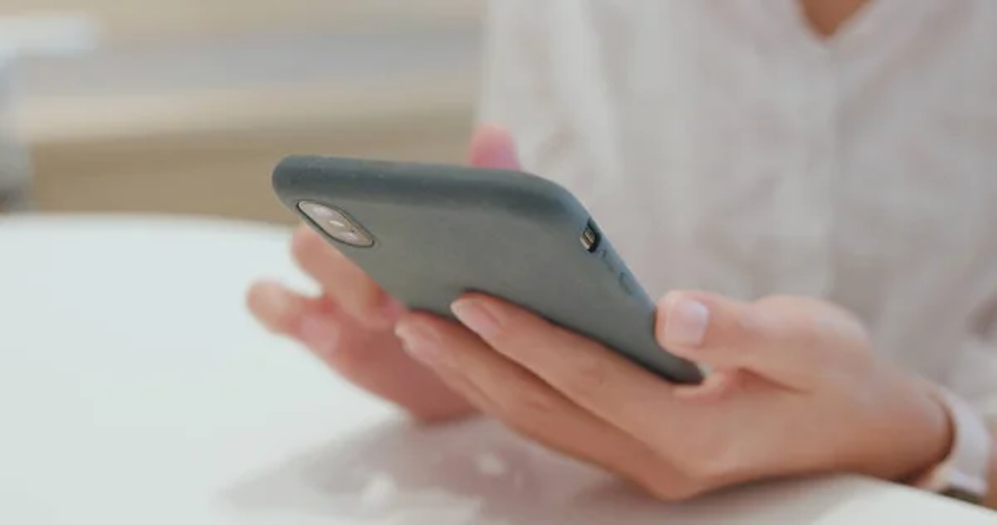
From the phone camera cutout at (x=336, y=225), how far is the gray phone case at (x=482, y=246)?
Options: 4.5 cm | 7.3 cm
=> 4.5 cm
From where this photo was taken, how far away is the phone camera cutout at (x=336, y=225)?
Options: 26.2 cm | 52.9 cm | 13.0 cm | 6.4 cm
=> 52.9 cm
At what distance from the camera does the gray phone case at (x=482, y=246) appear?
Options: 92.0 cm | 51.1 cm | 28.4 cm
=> 51.1 cm
